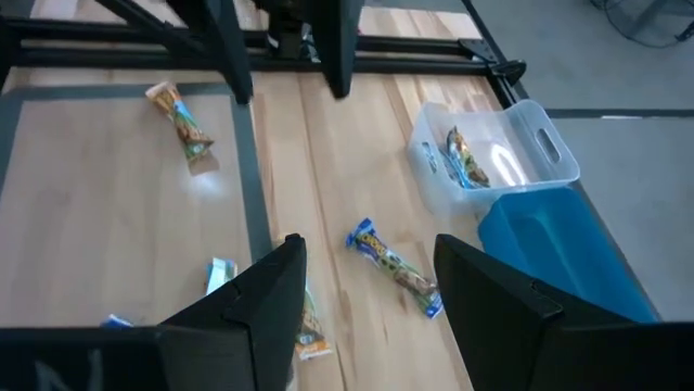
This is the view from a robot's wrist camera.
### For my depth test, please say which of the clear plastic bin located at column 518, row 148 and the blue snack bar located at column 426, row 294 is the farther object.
the clear plastic bin

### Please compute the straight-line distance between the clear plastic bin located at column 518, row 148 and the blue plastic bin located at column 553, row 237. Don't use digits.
fifteen centimetres

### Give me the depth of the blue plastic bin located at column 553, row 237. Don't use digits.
forty-nine centimetres

